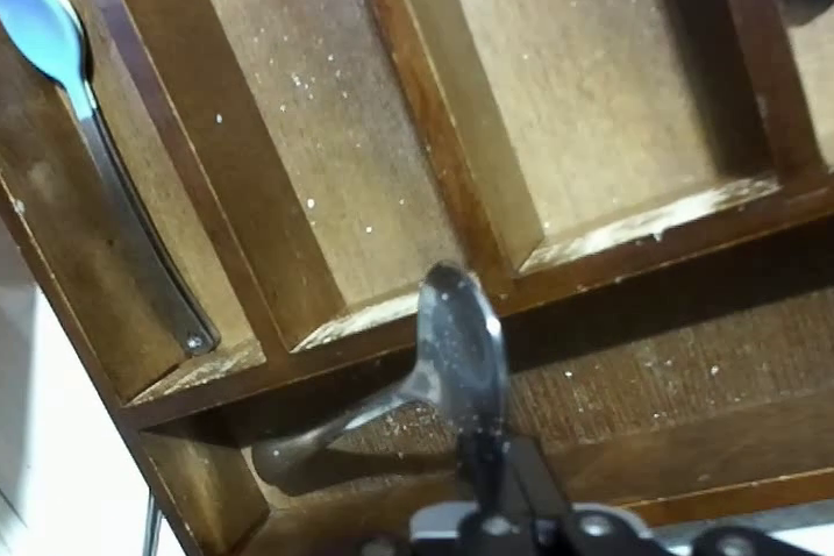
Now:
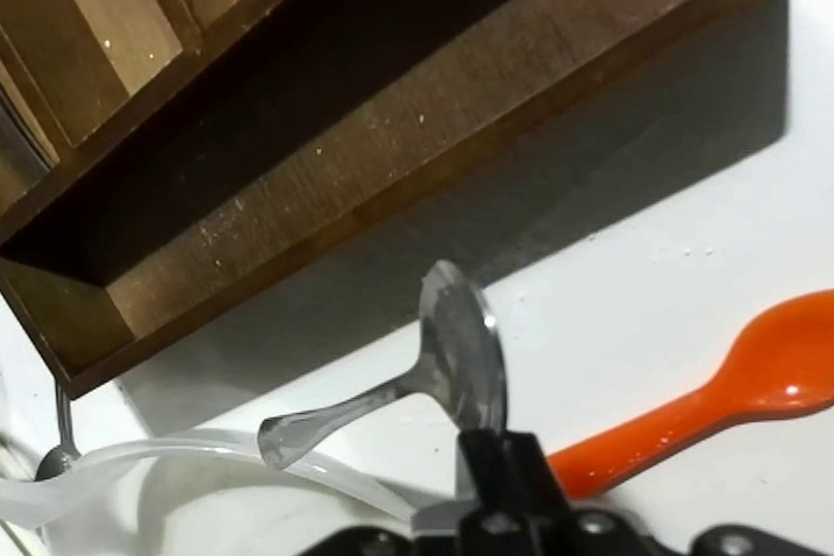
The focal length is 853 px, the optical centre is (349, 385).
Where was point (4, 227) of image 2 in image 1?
[163, 409]
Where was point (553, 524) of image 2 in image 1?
on the gripper
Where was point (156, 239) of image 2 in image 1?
[323, 415]
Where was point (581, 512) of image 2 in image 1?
on the gripper
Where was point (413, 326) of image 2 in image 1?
out of view
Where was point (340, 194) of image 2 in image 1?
[583, 422]
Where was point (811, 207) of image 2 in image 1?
out of view
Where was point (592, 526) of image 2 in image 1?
on the gripper
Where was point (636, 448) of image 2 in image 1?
out of view
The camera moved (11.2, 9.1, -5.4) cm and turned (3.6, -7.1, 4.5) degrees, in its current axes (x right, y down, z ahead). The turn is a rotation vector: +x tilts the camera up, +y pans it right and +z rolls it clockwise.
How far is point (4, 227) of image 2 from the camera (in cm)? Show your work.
Match in image 1: (163, 409)
Lens distortion: small
Corrected for the turn = (163, 409) rotated by (-3.6, 7.1, -4.5) degrees = (275, 472)
Disparity in x = 275 − 4 = 271 px
Pixels from centre = 275 − 349 = -74 px
Depth = (focal length × move right − pixels from centre × move ahead) / disparity = (853 × 11.2 − (-74) × (-5.4)) / 271 = (9553.6 − 399.6) / 271 = 9154 / 271 = 33.8 cm
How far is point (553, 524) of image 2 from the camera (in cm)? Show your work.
Match in image 1: it moves with the camera, so can't triangulate
Estimated depth ≈ 13.2 cm
